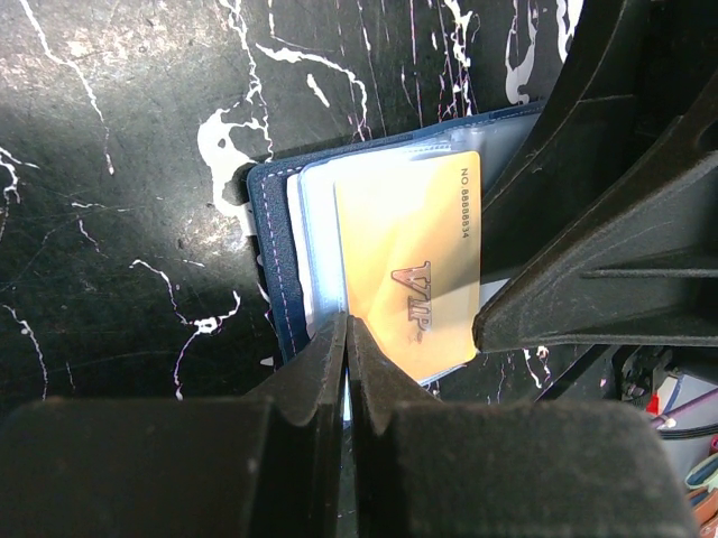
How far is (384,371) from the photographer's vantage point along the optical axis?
0.307 ft

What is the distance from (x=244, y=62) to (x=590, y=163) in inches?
4.83

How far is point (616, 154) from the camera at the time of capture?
15.7 centimetres

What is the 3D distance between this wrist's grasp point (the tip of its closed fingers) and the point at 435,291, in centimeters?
3.8

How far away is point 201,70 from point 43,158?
1.71 inches

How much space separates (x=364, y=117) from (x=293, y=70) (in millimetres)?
29

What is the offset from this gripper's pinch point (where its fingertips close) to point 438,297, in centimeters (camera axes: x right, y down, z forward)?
(3.4, -0.9, 1.4)

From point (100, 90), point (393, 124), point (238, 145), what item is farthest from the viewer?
point (393, 124)

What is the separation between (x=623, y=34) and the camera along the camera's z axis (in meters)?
0.14

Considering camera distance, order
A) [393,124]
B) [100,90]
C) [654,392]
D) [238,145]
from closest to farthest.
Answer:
[100,90] < [238,145] < [393,124] < [654,392]

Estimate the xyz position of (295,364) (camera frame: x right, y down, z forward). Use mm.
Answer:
(-12, 20, 97)

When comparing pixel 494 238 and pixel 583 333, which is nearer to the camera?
pixel 583 333

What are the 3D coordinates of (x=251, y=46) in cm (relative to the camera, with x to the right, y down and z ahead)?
(-2.7, -6.2, 11.9)

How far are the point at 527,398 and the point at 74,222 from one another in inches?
9.50

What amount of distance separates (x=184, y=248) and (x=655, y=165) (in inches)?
5.11

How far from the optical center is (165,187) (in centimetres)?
11.4

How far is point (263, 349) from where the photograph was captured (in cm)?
14.3

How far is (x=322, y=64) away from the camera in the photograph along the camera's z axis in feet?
0.43

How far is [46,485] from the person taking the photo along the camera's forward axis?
3.0 centimetres

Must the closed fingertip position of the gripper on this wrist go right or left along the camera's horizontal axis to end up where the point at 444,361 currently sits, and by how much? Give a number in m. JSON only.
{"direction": "right", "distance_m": 0.040}

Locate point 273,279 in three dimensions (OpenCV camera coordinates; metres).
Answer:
(-0.024, 0.002, 0.135)

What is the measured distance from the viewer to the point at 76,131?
101mm

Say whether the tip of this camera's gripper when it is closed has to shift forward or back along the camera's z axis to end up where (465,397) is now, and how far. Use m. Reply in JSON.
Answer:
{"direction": "forward", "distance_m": 0.067}

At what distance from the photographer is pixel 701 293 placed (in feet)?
0.46

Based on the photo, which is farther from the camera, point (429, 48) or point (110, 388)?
point (429, 48)

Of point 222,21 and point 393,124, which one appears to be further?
point 393,124

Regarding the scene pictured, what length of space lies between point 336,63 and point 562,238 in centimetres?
8.6
